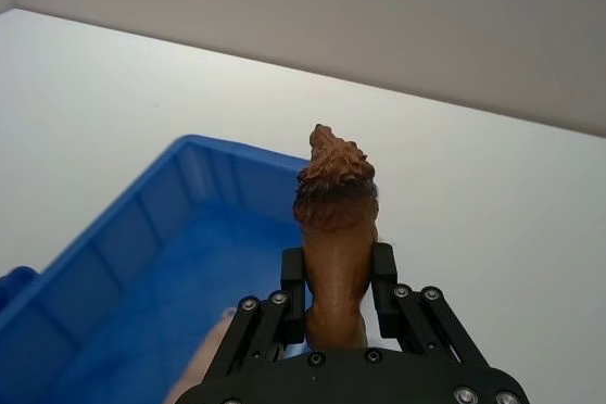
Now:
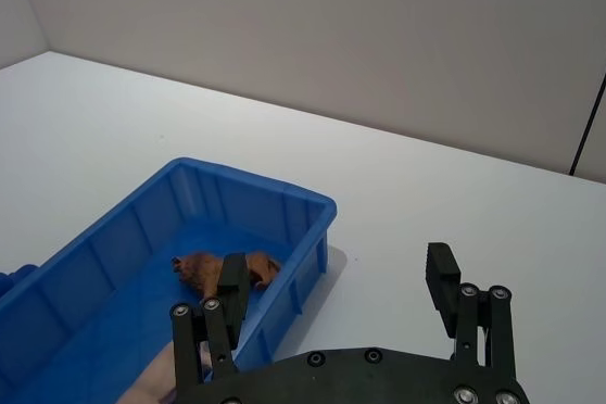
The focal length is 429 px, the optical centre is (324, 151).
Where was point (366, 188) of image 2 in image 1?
[393, 161]
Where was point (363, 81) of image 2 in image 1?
[382, 39]
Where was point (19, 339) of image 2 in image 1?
[19, 362]
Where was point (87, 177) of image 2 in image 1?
[77, 156]
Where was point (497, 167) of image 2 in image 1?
[534, 133]
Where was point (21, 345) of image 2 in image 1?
[22, 369]
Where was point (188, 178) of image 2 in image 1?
[198, 159]
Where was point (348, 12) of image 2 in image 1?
out of view
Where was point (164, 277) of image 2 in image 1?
[179, 273]
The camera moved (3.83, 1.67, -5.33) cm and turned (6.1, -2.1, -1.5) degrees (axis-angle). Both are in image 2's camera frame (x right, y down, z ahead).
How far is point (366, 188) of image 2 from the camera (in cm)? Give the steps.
Same point in image 1: (393, 161)
Lens distortion: small
Without the rotation = (393, 161) rotated by (-6.1, 2.1, 1.5) degrees = (409, 209)
Shift in x = 409 − 366 = 43 px
Pixels from centre = 409 − 324 = 85 px
Depth = (focal length × move right − pixels from centre × move ahead) / shift = (429 × 3.83 − 85 × (-5.33)) / 43 = (1643.07 − (-453.05)) / 43 = 2096.12 / 43 = 48.7 cm
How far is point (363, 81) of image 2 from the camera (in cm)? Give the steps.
Same point in image 1: (382, 39)
Lens distortion: small
Without the rotation = (382, 39) rotated by (-6.1, 2.1, 1.5) degrees = (399, 88)
Shift in x = 399 − 363 = 36 px
Pixels from centre = 399 − 324 = 75 px
Depth = (focal length × move right − pixels from centre × move ahead) / shift = (429 × 3.83 − 75 × (-5.33)) / 36 = (1643.07 − (-399.75)) / 36 = 2042.82 / 36 = 56.7 cm
